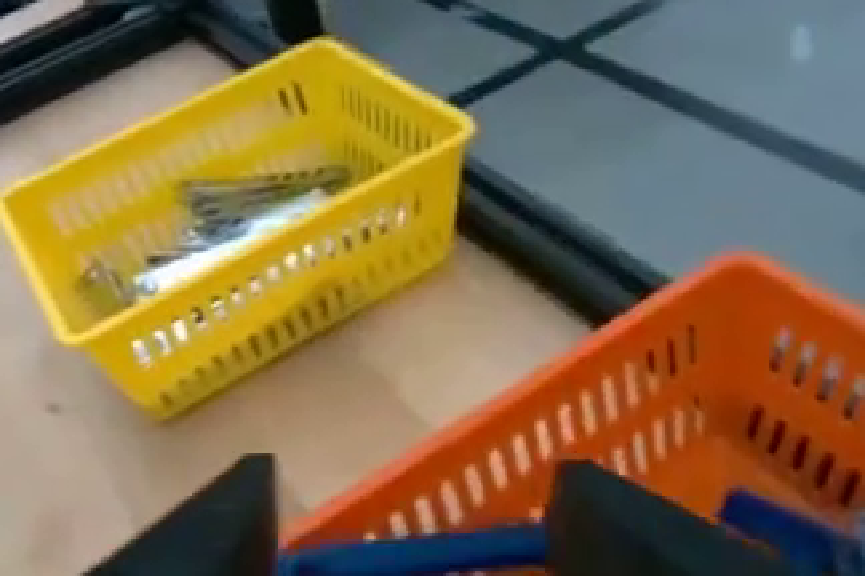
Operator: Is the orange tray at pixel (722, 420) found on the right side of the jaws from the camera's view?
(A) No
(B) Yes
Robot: B
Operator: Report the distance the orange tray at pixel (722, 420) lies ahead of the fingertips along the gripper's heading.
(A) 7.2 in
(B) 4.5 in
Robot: B
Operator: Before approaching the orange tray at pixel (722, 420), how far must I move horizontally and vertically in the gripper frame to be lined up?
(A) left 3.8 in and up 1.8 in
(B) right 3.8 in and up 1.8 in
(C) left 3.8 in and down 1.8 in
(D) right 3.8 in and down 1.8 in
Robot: D
